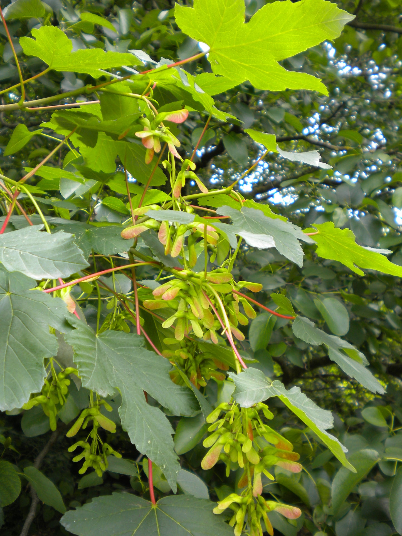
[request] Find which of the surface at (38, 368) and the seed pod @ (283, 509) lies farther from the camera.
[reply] seed pod @ (283, 509)
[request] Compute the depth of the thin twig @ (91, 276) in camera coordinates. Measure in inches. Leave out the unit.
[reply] 16.6
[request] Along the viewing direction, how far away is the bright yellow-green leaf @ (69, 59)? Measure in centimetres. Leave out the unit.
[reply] 44.8
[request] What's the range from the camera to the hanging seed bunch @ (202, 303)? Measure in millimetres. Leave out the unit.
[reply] 405
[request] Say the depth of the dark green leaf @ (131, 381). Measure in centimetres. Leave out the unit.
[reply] 40.5
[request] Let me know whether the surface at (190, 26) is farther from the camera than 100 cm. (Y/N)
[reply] N
